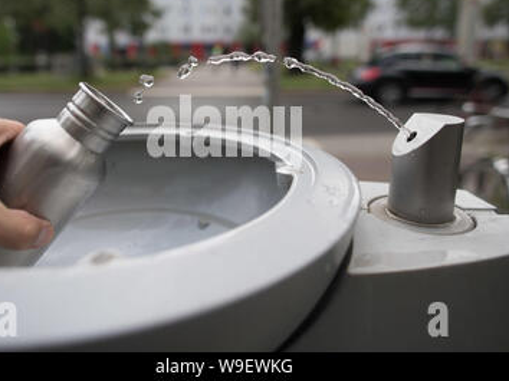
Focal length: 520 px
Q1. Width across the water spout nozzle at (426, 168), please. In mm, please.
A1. Approximately 57 millimetres.

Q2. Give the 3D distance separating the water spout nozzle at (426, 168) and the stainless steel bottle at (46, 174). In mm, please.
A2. Approximately 312 millimetres.

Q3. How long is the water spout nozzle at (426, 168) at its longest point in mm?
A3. Approximately 96 millimetres.

